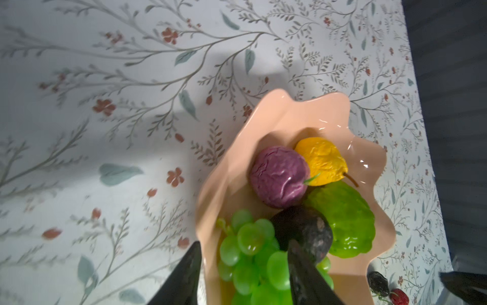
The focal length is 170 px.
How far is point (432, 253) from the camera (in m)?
0.419
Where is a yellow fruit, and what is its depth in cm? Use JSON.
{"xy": [325, 161], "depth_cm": 17.6}
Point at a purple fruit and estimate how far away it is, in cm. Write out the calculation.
Location: (279, 173)
Edges: (268, 205), (291, 149)
Span in pixels = sqrt((291 - 268)^2 + (205 - 149)^2) = 61 px
Real span: about 5.4 cm
Depth = focal length * real span / span in pixels = 170 * 5.4 / 61 = 15.0 cm
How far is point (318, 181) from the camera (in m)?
0.183
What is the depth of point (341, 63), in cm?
29.8
